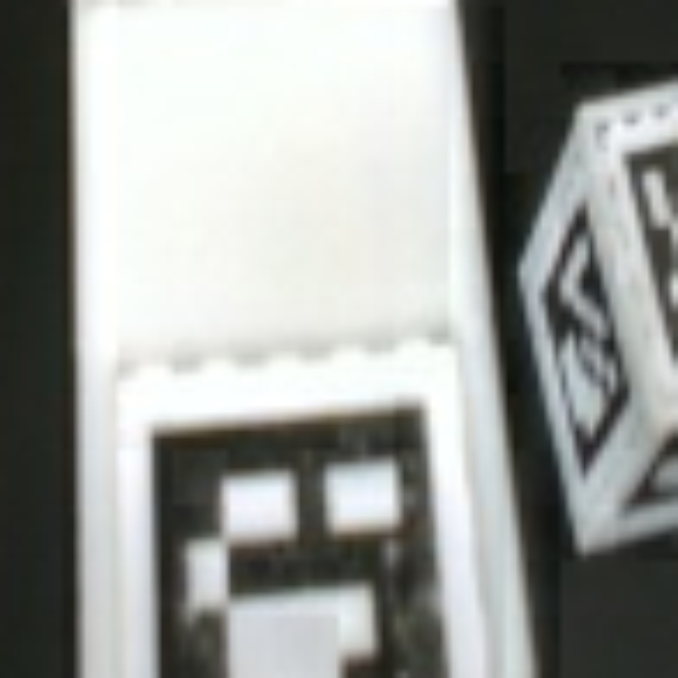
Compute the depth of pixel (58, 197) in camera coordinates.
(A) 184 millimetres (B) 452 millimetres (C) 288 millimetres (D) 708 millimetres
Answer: A
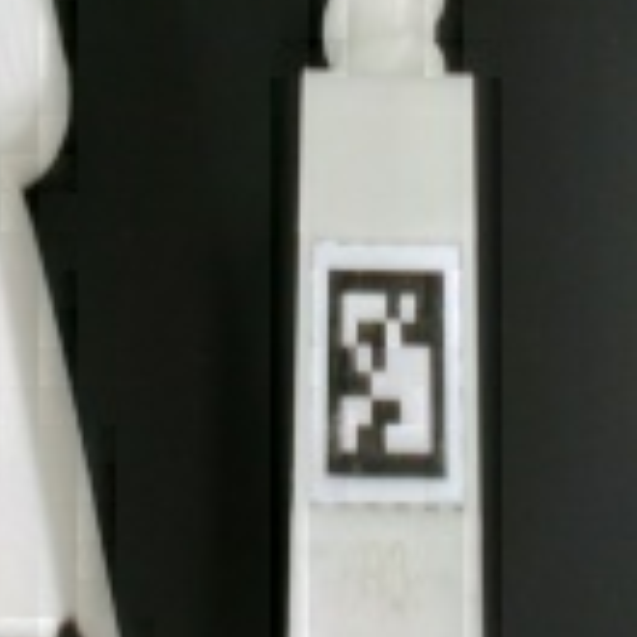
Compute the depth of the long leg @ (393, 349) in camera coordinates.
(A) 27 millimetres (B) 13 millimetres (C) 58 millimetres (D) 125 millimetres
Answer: D
